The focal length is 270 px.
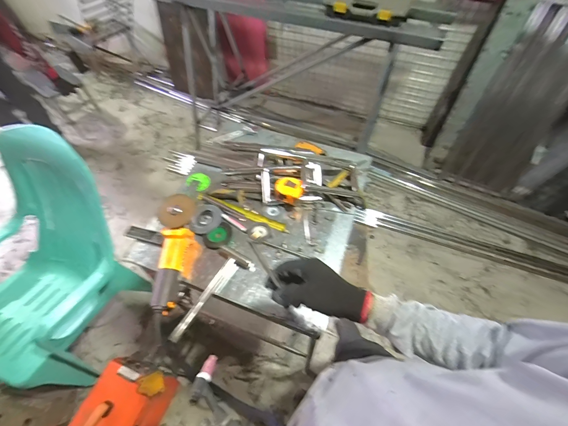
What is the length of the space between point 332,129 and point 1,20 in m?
2.287

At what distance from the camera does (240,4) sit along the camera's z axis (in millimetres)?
1818

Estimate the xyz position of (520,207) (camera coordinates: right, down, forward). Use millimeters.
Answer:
(1595, -37, 1820)

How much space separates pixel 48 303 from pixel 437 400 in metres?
1.620

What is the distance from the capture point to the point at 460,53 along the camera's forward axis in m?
1.921

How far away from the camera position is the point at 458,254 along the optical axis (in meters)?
1.729

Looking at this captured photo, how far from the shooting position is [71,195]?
1.135 m

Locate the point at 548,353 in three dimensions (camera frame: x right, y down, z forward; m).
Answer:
(0.296, 0.158, 0.301)

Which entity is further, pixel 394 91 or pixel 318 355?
pixel 394 91

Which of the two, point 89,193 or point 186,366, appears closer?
point 89,193

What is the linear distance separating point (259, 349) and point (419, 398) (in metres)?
1.262

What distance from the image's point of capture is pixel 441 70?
6.046 ft

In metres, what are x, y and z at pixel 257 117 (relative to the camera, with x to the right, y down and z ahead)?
(-0.251, -0.898, 2.546)

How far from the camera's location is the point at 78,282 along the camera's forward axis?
1321 mm

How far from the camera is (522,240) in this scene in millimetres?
1763

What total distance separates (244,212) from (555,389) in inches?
26.76

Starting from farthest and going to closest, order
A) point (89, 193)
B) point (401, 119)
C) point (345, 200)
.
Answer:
point (401, 119)
point (89, 193)
point (345, 200)

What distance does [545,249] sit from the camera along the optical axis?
1728mm

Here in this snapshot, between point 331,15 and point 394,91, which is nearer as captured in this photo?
point 331,15

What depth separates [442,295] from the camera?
1.591 metres

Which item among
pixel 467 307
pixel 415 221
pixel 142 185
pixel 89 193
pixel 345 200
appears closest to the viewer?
pixel 345 200

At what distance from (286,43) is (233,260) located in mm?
2227

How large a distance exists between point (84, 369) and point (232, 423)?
112.1cm
